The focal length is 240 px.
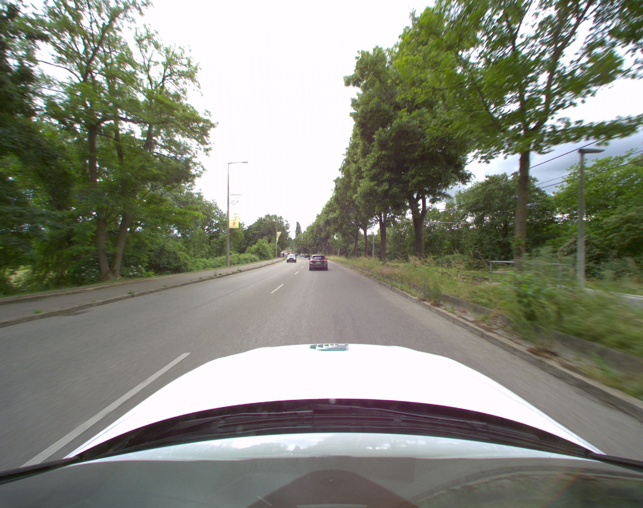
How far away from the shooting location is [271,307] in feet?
22.9

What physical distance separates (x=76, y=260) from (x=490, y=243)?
116 ft

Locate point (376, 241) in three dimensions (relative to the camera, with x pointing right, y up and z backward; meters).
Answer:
(14.63, 3.04, -69.53)

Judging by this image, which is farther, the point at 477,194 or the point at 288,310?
the point at 477,194

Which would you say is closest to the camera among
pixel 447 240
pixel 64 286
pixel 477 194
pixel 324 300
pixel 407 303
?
pixel 407 303

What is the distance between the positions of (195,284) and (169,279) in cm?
212

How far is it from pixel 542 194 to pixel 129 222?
35519mm

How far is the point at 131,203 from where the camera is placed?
11.7 meters

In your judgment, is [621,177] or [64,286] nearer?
[64,286]

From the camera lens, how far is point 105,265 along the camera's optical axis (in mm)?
11908

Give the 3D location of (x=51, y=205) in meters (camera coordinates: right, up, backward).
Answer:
(-13.18, 2.23, -11.54)

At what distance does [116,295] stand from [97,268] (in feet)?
16.7

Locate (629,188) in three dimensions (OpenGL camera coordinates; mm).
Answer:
(23720, 4925, -18769)

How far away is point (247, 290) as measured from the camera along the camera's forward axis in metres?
10.4

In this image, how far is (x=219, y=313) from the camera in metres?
6.41

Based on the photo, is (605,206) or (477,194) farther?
(477,194)

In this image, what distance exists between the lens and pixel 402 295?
890 cm

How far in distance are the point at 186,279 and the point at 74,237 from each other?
5396 mm

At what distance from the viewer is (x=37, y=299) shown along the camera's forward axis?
24.7ft

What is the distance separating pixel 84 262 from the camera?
11738 mm

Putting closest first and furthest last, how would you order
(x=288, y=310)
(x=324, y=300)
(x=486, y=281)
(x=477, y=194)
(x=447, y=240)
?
1. (x=486, y=281)
2. (x=288, y=310)
3. (x=324, y=300)
4. (x=477, y=194)
5. (x=447, y=240)

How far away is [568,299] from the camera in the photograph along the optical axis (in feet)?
12.7

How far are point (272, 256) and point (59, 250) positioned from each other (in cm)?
5202
